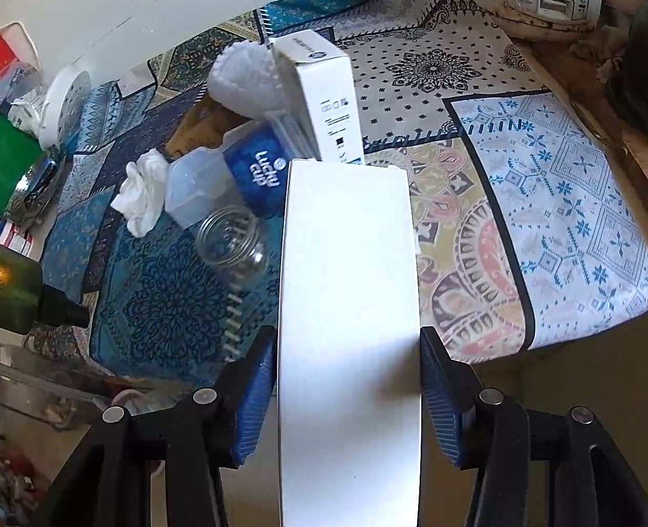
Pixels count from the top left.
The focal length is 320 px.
Input: Need the camera-distance difference: the surface at column 120, row 171 minus the surface at column 144, row 268. Report lengths in centimetres.
Output: The surface at column 120, row 171 is farther from the camera than the surface at column 144, row 268 by 11.3 cm.
Input: Is the distance from the camera to the surface at column 407, row 404 greater than the distance to the surface at column 443, row 123? Write 1 for yes and 0 for no.
Output: 0
Input: How much more distant from the viewpoint is the surface at column 509, row 233 than the surface at column 288, row 435, in centimetres?
Output: Relative to the camera, the surface at column 509, row 233 is deeper than the surface at column 288, row 435 by 9.9 cm.
Input: Please tell me the depth of the surface at column 414, row 373 as seen from the camera. Report lengths in centimetres.
Output: From the lens, the surface at column 414, row 373 is about 10.1 cm away.
Input: Q: distance between the surface at column 407, row 404 and the surface at column 414, row 373, in centimetres?
Output: The surface at column 407, row 404 and the surface at column 414, row 373 sit about 1.1 cm from each other.
